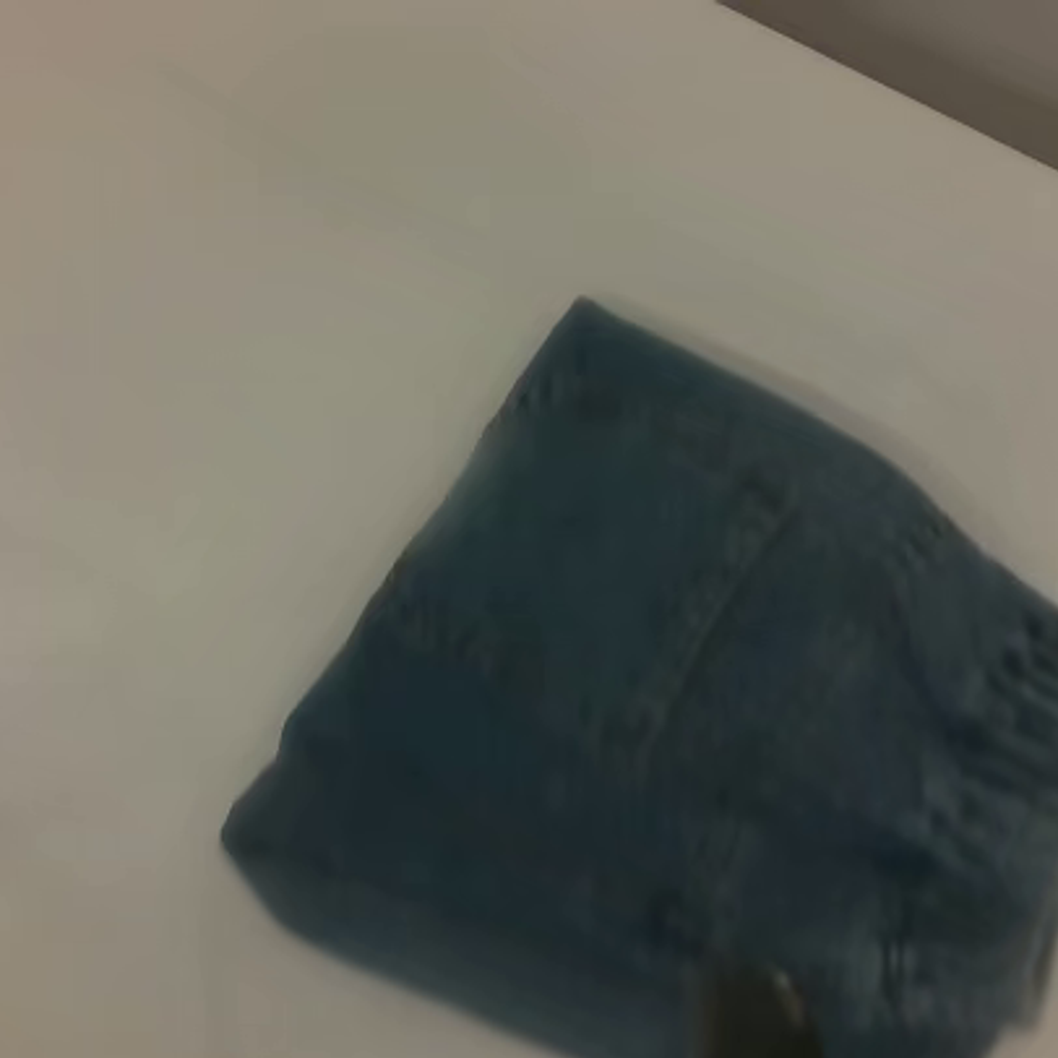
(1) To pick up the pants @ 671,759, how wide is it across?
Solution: Something like 26.8 cm.
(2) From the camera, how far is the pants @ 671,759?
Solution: Its depth is about 55.9 cm.
